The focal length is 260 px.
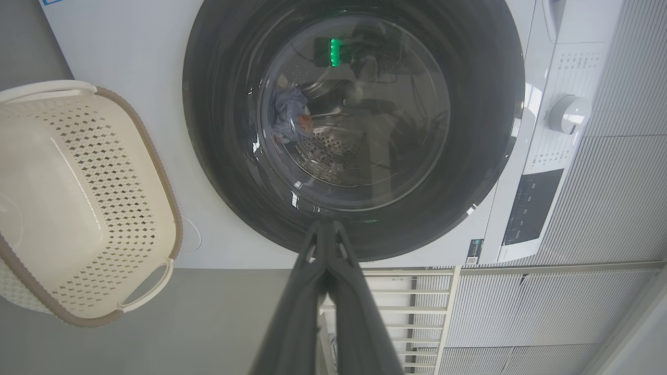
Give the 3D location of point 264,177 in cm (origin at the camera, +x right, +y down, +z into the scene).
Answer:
(-12.2, -3.9, 43.5)

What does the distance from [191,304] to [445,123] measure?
0.758m

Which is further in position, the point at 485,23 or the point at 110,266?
the point at 110,266

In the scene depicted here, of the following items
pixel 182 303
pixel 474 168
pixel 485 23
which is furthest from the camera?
pixel 182 303

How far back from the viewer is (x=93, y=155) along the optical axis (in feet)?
1.328

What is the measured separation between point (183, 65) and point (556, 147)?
0.577 m

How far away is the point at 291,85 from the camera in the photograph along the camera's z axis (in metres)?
0.393

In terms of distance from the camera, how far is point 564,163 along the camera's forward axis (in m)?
0.415

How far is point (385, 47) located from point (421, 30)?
52 mm

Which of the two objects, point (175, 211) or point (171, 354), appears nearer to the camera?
point (175, 211)

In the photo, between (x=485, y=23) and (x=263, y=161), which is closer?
(x=485, y=23)

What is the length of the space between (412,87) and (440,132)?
0.080 metres

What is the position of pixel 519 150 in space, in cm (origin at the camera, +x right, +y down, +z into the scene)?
(29.1, -7.9, 39.7)

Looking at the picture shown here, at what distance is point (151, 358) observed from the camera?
1.750ft

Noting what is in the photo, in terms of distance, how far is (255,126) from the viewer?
1.333ft

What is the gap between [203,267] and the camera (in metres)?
0.581

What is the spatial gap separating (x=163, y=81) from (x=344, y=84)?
0.282 m

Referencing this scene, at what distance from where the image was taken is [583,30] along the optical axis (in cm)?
31.8

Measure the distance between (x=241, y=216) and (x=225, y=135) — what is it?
14.5 centimetres

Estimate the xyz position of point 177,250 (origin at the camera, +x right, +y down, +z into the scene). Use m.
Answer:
(-0.287, 0.092, 0.451)

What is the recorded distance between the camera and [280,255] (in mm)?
543

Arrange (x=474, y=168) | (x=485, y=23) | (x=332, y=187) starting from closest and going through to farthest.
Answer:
(x=485, y=23)
(x=474, y=168)
(x=332, y=187)

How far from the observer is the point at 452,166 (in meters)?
0.397
